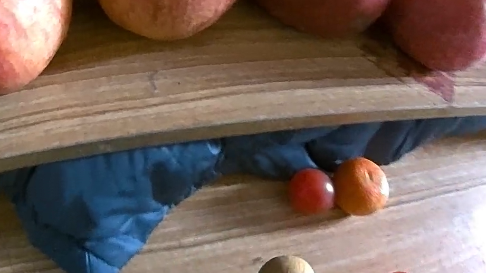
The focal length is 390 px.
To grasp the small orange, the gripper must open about 3.0 centimeters.
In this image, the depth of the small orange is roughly 20.7 centimeters.
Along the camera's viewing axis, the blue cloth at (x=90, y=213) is 15.3 centimeters out.
